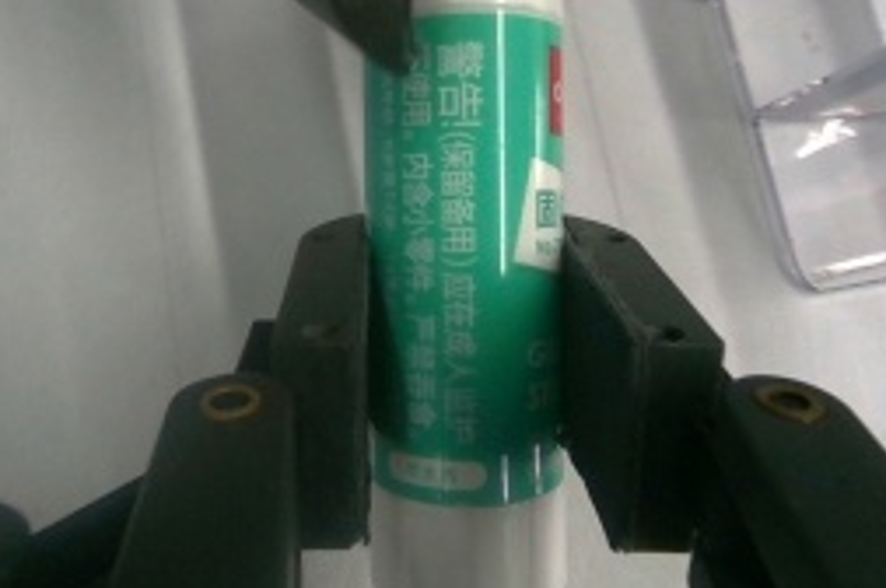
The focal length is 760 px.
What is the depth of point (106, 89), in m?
0.127
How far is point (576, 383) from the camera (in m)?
0.079
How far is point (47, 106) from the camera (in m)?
0.123
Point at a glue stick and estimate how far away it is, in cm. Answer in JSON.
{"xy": [464, 110], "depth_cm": 7.8}
